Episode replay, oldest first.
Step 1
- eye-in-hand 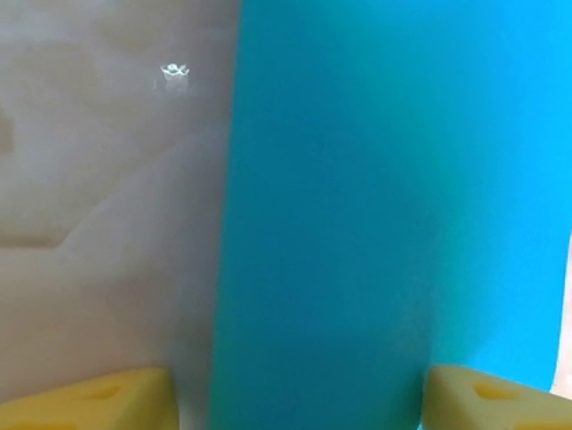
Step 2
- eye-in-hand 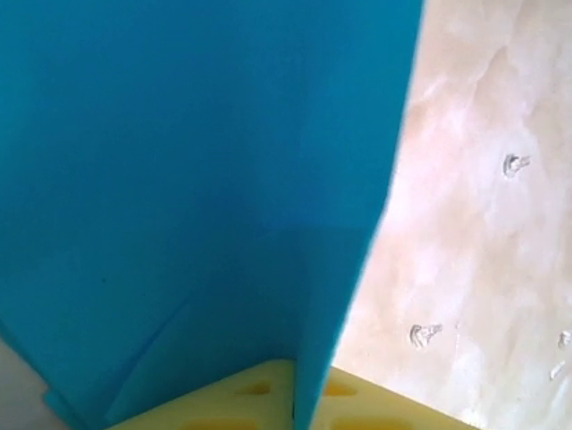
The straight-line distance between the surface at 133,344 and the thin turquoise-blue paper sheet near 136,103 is 3.4 cm.
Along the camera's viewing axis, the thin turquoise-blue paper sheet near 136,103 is 7.4 cm out.
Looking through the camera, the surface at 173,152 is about 7.9 cm away.
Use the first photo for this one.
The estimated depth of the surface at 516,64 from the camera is 10.1 cm.
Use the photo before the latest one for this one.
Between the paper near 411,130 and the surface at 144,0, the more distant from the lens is the paper near 411,130.
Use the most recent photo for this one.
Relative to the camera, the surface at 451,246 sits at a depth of 12.8 cm.
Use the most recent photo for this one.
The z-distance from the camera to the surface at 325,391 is 8.1 cm.
